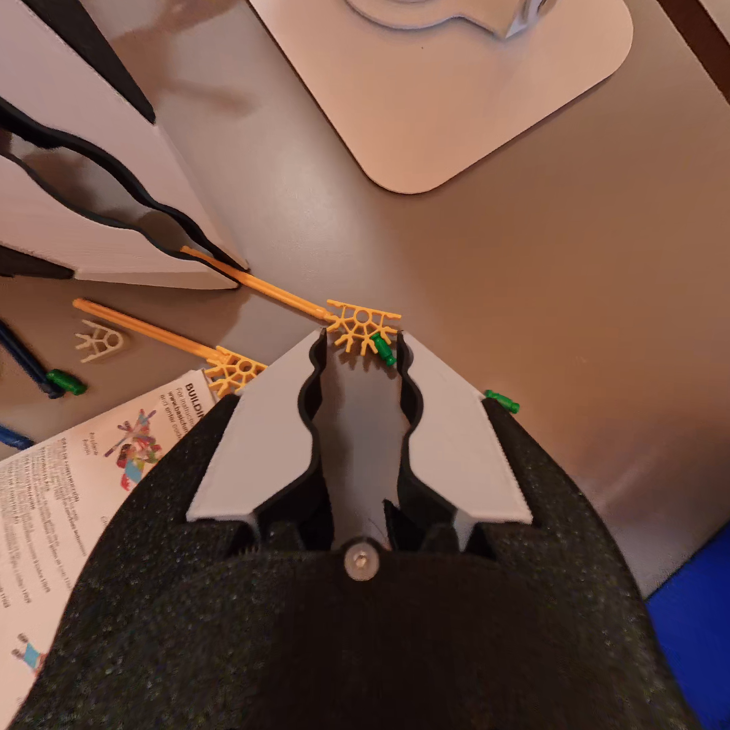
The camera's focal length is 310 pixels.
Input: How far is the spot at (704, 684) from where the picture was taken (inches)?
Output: 4.6 in
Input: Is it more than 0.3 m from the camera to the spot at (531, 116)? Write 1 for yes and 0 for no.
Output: 0
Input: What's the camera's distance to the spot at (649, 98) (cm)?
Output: 16.8 cm
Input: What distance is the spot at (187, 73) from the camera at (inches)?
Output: 6.7 in
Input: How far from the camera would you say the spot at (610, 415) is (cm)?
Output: 16.0 cm
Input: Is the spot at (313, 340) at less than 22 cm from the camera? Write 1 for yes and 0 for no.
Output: 1
